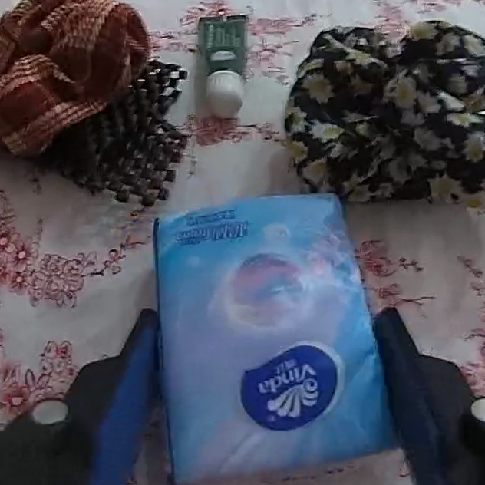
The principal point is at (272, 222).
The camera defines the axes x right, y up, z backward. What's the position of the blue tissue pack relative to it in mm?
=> -1, -25, -105
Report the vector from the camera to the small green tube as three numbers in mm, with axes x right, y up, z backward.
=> -19, 58, -182
